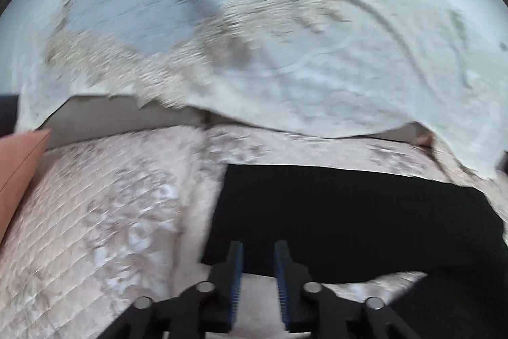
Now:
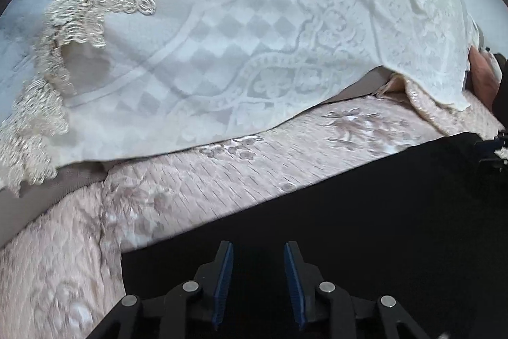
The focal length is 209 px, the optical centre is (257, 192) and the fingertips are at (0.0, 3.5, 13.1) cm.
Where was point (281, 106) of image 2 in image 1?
[343, 127]
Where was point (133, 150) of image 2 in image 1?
[245, 117]
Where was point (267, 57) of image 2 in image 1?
[344, 94]
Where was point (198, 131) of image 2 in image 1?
[290, 123]
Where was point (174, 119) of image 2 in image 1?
[279, 110]
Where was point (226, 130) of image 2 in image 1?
[307, 129]
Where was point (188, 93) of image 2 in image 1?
[293, 98]
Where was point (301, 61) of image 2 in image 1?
[365, 103]
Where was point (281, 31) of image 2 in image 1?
[357, 80]
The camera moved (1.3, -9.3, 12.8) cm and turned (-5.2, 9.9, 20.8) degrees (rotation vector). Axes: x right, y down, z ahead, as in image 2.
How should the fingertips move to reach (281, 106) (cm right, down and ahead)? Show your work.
Match in image 1: (343, 127)
Lens distortion: too large to triangulate
Depth by eye ≈ 25.2 cm
Right of the camera ≈ 3.1 cm
Down from the camera ≈ -11.2 cm
From the fingertips = (right, down, depth) − fingertips = (3.1, -11.2, 25.2) − (0.0, 3.5, 13.1) = (3.1, -14.7, 12.1) cm
If I closed now, would that point be between the fingertips? no
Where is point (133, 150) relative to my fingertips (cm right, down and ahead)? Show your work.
Match in image 1: (245, 117)
Lens distortion: too large to triangulate
Depth by eye ≈ 22.1 cm
Right of the camera ≈ -15.3 cm
Down from the camera ≈ -5.2 cm
From the fingertips = (right, down, depth) − fingertips = (-15.3, -5.2, 22.1) − (0.0, 3.5, 13.1) = (-15.3, -8.7, 9.0) cm
If I closed now, would that point be between the fingertips? no
